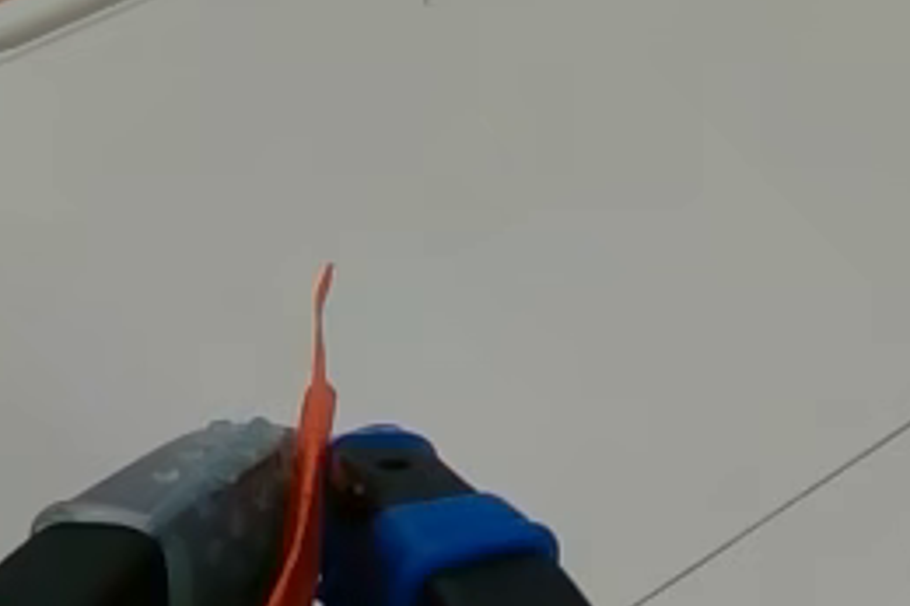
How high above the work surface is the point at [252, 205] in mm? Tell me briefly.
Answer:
It's 0 mm up.
